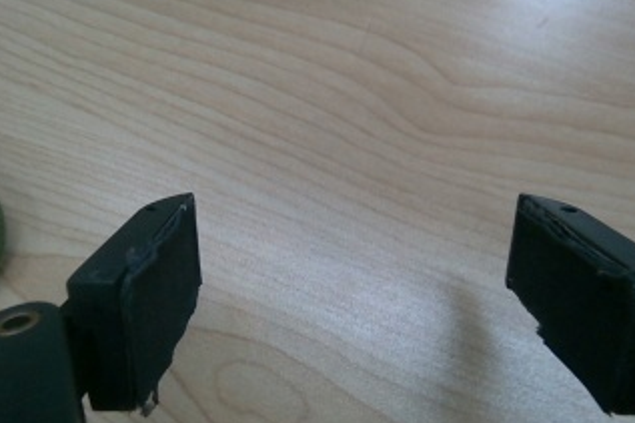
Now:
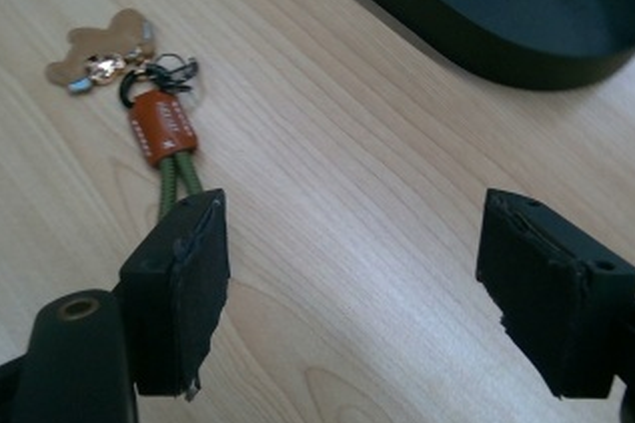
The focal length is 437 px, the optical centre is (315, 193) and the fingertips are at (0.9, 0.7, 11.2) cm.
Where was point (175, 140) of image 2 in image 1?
out of view
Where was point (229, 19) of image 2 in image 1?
out of view
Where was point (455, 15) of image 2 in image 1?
out of view
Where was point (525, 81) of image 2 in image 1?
out of view
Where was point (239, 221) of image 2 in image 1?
[27, 182]
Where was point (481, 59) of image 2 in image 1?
out of view
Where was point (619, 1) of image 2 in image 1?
out of view
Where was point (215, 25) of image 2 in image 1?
out of view
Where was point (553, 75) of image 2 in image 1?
out of view
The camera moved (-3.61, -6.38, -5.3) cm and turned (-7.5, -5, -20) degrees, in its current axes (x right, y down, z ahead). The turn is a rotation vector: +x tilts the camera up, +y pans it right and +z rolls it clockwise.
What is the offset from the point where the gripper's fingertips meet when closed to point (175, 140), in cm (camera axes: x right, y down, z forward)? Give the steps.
Match in image 1: out of view, so can't triangulate
Estimated depth: about 19.8 cm
Right of the camera = (x - centre x) * depth / focal length = (175 - 315) * 19.8 / 437 = -6.3 cm
Down from the camera = (y - centre y) * depth / focal length = (140 - 193) * 19.8 / 437 = -2.4 cm
Offset = (right, down, depth) - fingertips = (-6.3, -2.4, 19.8) - (0.9, 0.7, 11.2) = (-7.2, -3.1, 8.6) cm
Would the fingertips close on that exact spot? no
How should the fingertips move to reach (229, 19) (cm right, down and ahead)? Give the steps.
Match in image 1: out of view, so can't triangulate
Estimated depth: about 24.1 cm
Right of the camera = (x - centre x) * depth / focal length = (229 - 315) * 24.1 / 437 = -4.7 cm
Down from the camera = (y - centre y) * depth / focal length = (19 - 193) * 24.1 / 437 = -9.6 cm
Offset = (right, down, depth) - fingertips = (-4.7, -9.6, 24.1) - (0.9, 0.7, 11.2) = (-5.6, -10.3, 12.9) cm
Would the fingertips close on that exact spot? no
